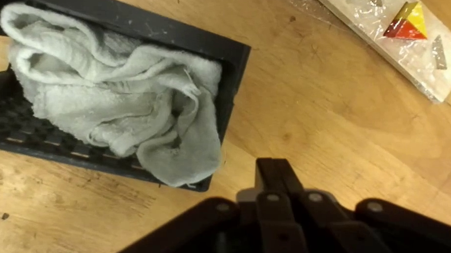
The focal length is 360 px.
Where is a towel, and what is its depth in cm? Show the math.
Position in the image: (118, 97)
Opposite edges: (11, 68), (217, 130)
Span in the image = sqrt((217 - 11)^2 + (130 - 68)^2) = 215 px
Actual span: about 12.2 cm
Distance = focal length * actual span / span in the image = 360 * 12.2 / 215 = 20.4 cm
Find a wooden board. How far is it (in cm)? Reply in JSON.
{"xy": [365, 23], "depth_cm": 31.3}
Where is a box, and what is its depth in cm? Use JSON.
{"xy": [129, 19], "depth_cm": 16.0}
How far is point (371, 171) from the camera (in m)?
0.367
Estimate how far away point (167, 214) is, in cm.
32.8
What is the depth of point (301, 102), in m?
0.334
